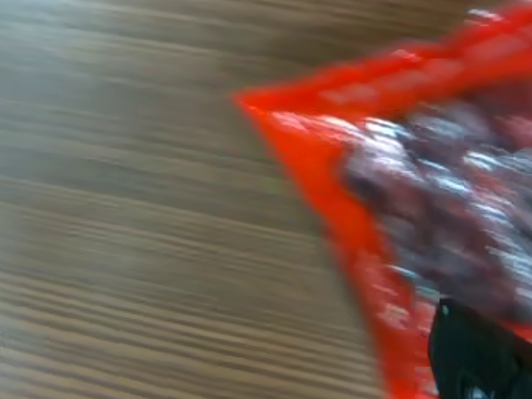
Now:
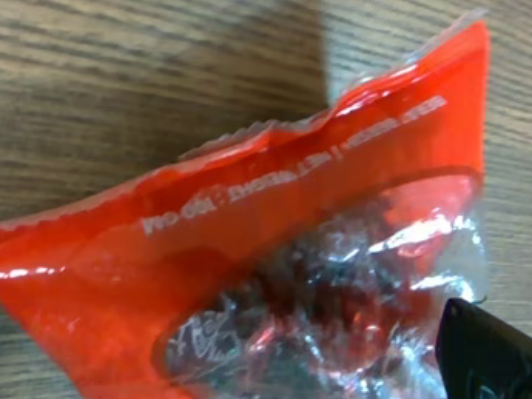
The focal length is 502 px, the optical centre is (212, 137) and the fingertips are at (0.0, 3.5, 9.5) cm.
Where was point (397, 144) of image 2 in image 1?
[524, 53]
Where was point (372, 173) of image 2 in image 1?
[499, 71]
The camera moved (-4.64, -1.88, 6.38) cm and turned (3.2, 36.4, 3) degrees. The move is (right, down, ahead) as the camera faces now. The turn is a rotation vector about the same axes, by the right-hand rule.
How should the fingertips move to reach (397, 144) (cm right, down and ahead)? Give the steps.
Same point in image 1: (524, 53)
Lens distortion: small
Corrected for the turn = (524, 53) rotated by (-3.2, -36.4, -3) degrees = (168, 87)
Shift in x = 168 - 397 = -229 px
Pixels from centre = 168 - 212 = -44 px
Depth = (focal length * move right - pixels from centre * move ahead) / shift = (502 * (-4.64) - (-44) * 6.38) / (-229) = (-2329.28 - (-280.72)) / (-229) = -2048.56 / (-229) = 8.9 cm
Right of the camera = (x - centre x) * depth / focal length = (397 - 212) * 8.9 / 502 = 3.3 cm
Down from the camera = (y - centre y) * depth / focal length = (144 - 137) * 8.9 / 502 = 0.1 cm
Offset = (right, down, depth) - fingertips = (3.3, 0.1, 8.9) - (0.0, 3.5, 9.5) = (3.3, -3.4, -0.6) cm
Between the fingers? no
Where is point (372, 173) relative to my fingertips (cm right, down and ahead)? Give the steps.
Same point in image 1: (499, 71)
Lens distortion: small
Corrected for the turn = (499, 71) rotated by (-3.2, -36.4, -3) degrees = (151, 102)
Shift in x = 151 - 372 = -221 px
Pixels from centre = 151 - 212 = -61 px
Depth = (focal length * move right - pixels from centre * move ahead) / shift = (502 * (-4.64) - (-61) * 6.38) / (-221) = (-2329.28 - (-389.18)) / (-221) = -1940.1 / (-221) = 8.8 cm
Right of the camera = (x - centre x) * depth / focal length = (372 - 212) * 8.8 / 502 = 2.8 cm
Down from the camera = (y - centre y) * depth / focal length = (173 - 137) * 8.8 / 502 = 0.6 cm
Offset = (right, down, depth) - fingertips = (2.8, 0.6, 8.8) - (0.0, 3.5, 9.5) = (2.8, -2.9, -0.7) cm
Between the fingers? no
